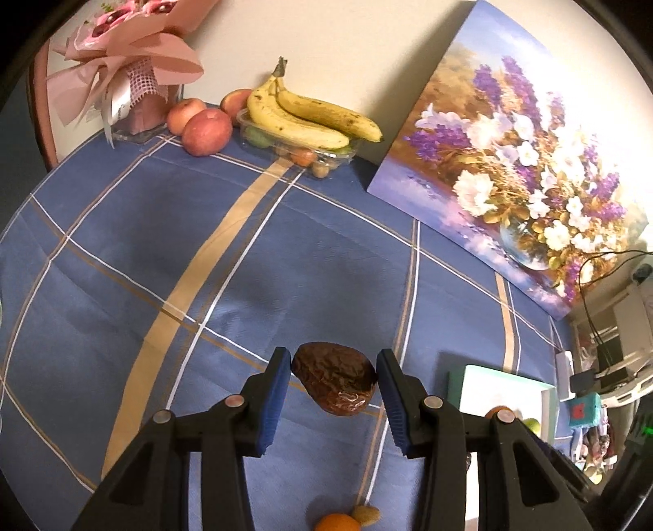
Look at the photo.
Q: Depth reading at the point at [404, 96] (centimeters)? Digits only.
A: 30.4
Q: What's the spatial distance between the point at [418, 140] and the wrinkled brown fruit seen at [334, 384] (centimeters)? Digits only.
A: 33.7
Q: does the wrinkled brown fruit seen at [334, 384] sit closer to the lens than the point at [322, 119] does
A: Yep.
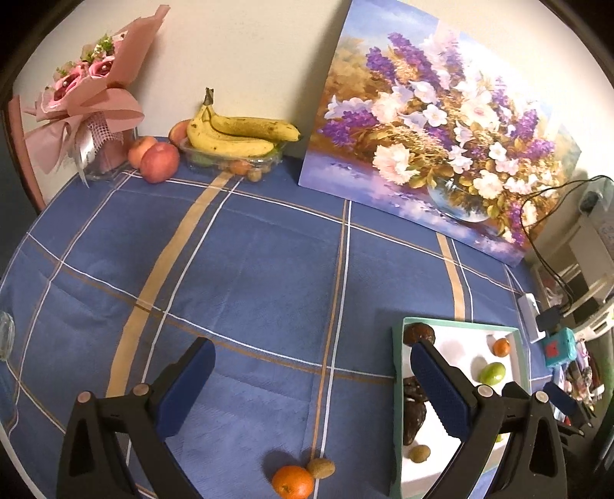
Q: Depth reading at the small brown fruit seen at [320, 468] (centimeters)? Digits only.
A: 16.4
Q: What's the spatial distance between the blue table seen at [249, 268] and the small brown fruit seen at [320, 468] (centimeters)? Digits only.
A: 24.1
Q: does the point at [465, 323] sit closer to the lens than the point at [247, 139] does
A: Yep.
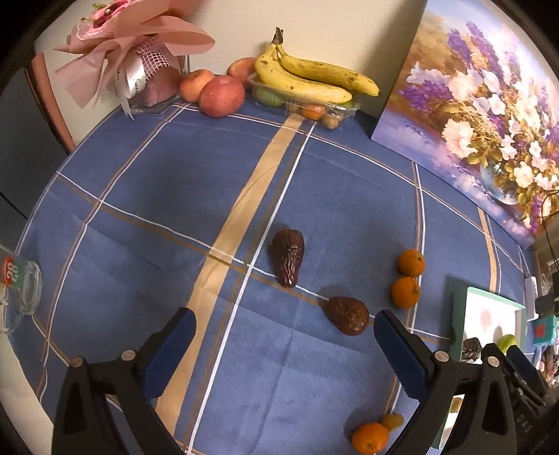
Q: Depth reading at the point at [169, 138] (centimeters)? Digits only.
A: 26.7
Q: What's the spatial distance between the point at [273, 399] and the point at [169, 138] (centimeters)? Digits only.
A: 36.5
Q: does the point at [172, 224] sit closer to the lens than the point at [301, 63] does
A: Yep.
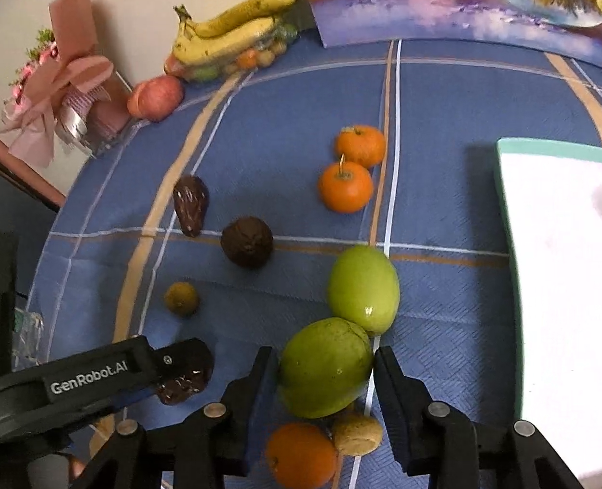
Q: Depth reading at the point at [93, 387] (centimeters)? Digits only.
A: 10.1
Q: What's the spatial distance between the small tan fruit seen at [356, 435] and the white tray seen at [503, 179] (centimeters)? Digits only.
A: 16.1
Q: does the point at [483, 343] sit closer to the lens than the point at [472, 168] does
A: Yep.
